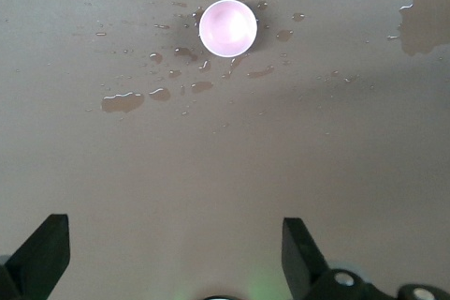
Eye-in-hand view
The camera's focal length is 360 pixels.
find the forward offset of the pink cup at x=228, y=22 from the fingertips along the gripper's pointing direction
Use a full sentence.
In the pointing direction, the distance still to close between the jaws and the pink cup at x=228, y=22 is 35.1 centimetres.

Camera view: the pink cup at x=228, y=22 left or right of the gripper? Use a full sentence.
Horizontally, the pink cup at x=228, y=22 is offset from the gripper to the right.

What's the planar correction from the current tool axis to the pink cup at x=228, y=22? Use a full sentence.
It's 5.0 centimetres right and 14.0 centimetres up in the gripper's frame.

